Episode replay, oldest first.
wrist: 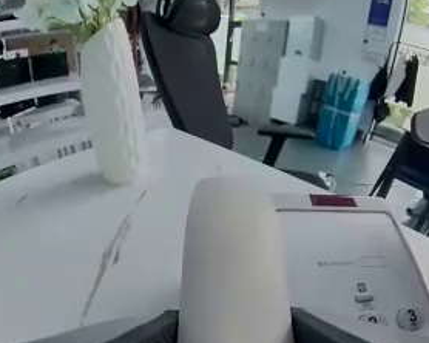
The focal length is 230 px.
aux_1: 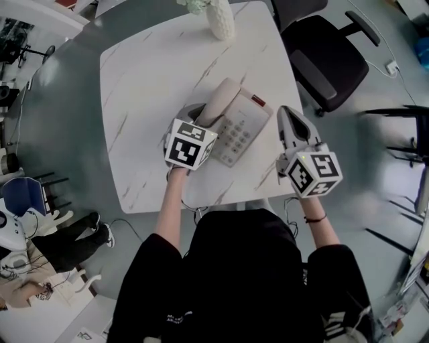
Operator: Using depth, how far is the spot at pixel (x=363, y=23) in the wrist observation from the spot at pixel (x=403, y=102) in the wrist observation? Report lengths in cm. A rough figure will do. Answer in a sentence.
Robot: The real-world distance between the spot at pixel (x=363, y=23) in the wrist observation and the spot at pixel (x=403, y=102) in the wrist observation is approximately 109 centimetres.
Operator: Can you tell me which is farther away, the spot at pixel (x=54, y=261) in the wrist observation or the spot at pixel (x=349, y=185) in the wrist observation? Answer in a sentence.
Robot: Out of the spot at pixel (x=54, y=261) in the wrist observation and the spot at pixel (x=349, y=185) in the wrist observation, the one further from the camera is the spot at pixel (x=349, y=185) in the wrist observation.
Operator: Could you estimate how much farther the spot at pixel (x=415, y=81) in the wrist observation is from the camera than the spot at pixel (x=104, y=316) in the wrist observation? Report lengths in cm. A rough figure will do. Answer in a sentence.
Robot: Subtracting the depth of the spot at pixel (x=104, y=316) in the wrist observation from that of the spot at pixel (x=415, y=81) in the wrist observation gives 196 centimetres.
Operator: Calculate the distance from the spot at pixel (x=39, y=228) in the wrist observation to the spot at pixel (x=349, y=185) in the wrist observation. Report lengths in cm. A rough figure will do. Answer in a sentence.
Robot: The spot at pixel (x=349, y=185) in the wrist observation lies at a distance from the spot at pixel (x=39, y=228) in the wrist observation of about 200 centimetres.
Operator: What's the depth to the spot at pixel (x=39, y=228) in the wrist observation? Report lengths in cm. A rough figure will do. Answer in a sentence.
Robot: The spot at pixel (x=39, y=228) in the wrist observation appears at a camera distance of 22 centimetres.
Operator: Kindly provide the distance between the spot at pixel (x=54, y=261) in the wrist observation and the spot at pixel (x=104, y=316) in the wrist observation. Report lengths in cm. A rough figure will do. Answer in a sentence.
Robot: The vector from the spot at pixel (x=54, y=261) in the wrist observation to the spot at pixel (x=104, y=316) in the wrist observation has a length of 8 centimetres.
